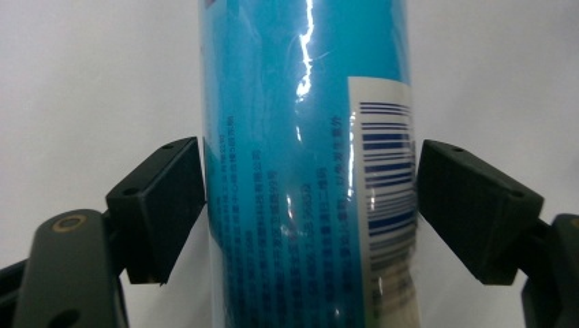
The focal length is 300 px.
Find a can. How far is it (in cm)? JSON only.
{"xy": [287, 103], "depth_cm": 6.7}
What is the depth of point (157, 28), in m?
0.119
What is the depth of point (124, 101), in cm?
11.9
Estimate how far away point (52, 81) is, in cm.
11.9
